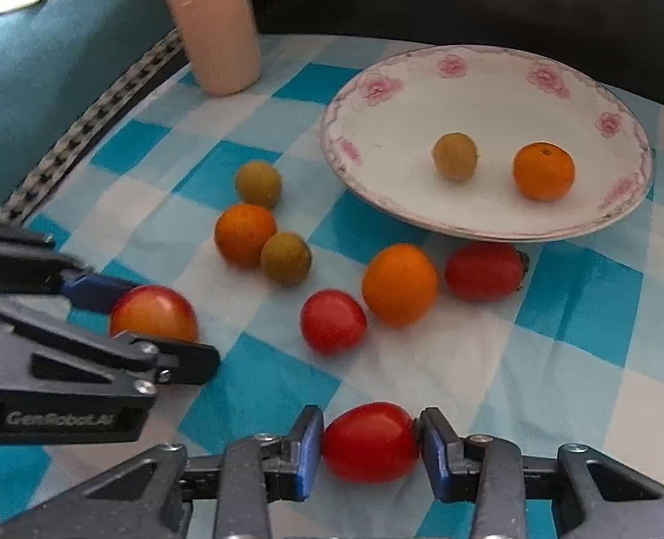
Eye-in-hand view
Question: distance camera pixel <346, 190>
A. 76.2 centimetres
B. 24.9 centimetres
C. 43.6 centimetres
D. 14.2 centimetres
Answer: B

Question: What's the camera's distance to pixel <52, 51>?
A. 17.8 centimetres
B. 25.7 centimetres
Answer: B

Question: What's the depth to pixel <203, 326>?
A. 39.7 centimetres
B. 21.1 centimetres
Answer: B

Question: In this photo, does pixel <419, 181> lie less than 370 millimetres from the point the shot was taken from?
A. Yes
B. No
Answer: A

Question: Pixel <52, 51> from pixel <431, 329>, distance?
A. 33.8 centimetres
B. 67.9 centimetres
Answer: A

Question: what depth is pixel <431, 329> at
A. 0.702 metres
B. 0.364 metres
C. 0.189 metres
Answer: C

